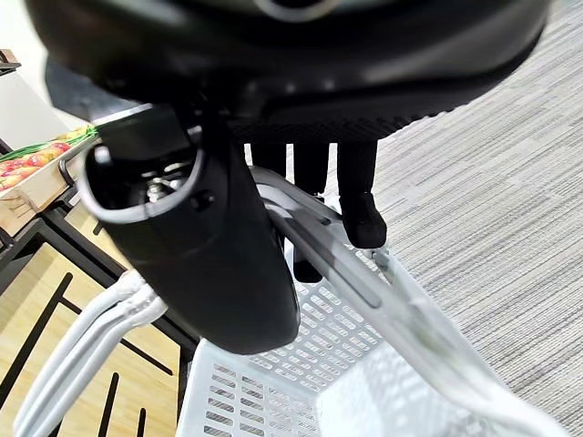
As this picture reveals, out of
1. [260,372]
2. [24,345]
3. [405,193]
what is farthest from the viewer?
[405,193]

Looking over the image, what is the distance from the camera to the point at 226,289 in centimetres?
7.1

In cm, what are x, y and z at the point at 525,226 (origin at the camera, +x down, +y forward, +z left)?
(0.0, 69.6, -59.4)

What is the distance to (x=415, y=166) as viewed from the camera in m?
1.115

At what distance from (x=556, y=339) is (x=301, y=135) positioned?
0.704 m

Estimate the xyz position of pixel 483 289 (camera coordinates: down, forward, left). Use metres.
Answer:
(0.146, 0.639, -0.447)

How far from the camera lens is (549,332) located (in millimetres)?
522

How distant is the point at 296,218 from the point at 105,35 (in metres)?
0.062

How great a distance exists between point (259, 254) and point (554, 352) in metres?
0.690

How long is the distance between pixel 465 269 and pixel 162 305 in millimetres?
768

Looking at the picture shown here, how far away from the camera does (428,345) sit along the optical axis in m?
0.083

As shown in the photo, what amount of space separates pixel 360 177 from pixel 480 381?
76 millimetres

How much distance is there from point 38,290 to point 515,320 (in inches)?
37.84

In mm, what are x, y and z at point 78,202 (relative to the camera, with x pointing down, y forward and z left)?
(-67, 779, 600)

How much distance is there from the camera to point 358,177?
0.349ft

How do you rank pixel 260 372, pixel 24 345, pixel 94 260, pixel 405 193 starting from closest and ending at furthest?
pixel 260 372, pixel 24 345, pixel 94 260, pixel 405 193

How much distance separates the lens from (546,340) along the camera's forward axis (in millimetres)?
518

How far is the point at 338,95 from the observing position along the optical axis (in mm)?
57

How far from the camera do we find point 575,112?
2.896 feet

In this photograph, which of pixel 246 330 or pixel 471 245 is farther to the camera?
pixel 471 245

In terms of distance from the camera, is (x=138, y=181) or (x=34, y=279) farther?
(x=34, y=279)

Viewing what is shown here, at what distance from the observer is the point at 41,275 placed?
0.560m

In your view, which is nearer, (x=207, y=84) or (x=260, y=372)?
(x=207, y=84)
